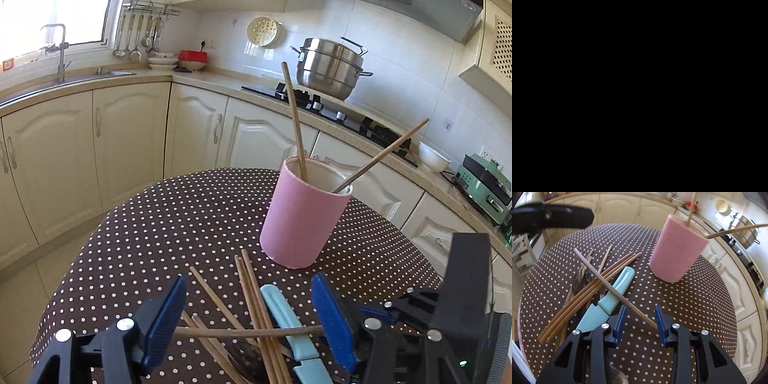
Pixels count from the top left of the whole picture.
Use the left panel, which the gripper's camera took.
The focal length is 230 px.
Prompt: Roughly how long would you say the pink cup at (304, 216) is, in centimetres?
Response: around 13.7 cm

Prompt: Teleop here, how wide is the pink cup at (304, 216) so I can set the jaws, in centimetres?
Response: around 7.6 cm

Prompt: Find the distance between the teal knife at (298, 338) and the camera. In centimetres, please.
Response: around 18.9 cm

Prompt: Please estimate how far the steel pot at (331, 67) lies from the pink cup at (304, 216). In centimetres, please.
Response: around 86.0 cm

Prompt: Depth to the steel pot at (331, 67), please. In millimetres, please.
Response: around 746 mm

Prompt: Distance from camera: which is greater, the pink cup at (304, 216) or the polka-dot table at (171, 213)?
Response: the polka-dot table

